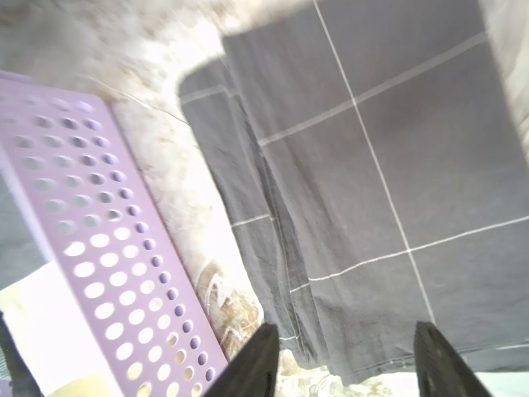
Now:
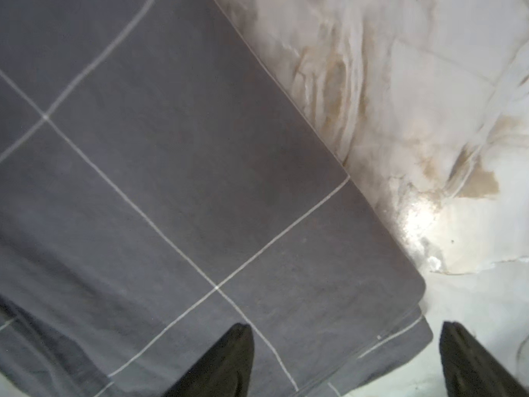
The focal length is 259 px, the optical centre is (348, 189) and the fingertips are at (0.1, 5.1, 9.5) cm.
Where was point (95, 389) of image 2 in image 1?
[295, 285]
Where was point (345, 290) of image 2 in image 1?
[511, 292]
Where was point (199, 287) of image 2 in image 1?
[395, 245]
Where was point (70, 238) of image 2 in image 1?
[332, 180]
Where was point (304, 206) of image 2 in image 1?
[502, 218]
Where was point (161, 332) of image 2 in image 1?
[355, 265]
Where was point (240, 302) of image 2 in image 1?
[420, 268]
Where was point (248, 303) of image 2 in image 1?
[426, 270]
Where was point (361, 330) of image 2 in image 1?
[514, 328]
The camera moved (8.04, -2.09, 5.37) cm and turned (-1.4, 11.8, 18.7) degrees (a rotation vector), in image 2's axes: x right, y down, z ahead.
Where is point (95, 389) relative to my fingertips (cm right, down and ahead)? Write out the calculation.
Same point in image 1: (295, 285)
Lens distortion: small
Without the rotation = (295, 285) rotated by (1.4, -11.8, -18.7) degrees = (273, 304)
Shift in x = 273 - 95 = 178 px
Pixels from centre = 273 - 348 = -75 px
Depth = (focal length × move right - pixels from centre × move ahead) / shift = (259 × 8.04 - (-75) × 5.37) / 178 = (2082.36 - (-402.75)) / 178 = 2485.11 / 178 = 14.0 cm
Right of the camera ≈ -13.7 cm
Down from the camera ≈ 10.2 cm
From the fingertips = (right, down, depth) - fingertips = (-13.7, 10.2, 14.0) - (0.1, 5.1, 9.5) = (-13.8, 5.1, 4.5) cm
Would closing now pinch that exact spot? no
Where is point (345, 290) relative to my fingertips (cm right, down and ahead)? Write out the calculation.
Same point in image 1: (511, 292)
Lens distortion: small
Without the rotation = (511, 292) rotated by (1.4, -11.8, -18.7) degrees = (464, 231)
Shift in x = 464 - 345 = 119 px
Pixels from centre = 464 - 348 = 116 px
Depth = (focal length × move right - pixels from centre × move ahead) / shift = (259 × 8.04 - 116 × 5.37) / 119 = (2082.36 - 622.92) / 119 = 1459.44 / 119 = 12.3 cm
Right of the camera ≈ -0.1 cm
Down from the camera ≈ 4.5 cm
From the fingertips = (right, down, depth) - fingertips = (-0.1, 4.5, 12.3) - (0.1, 5.1, 9.5) = (-0.2, -0.6, 2.8) cm
Would closing now pinch that exact spot? no
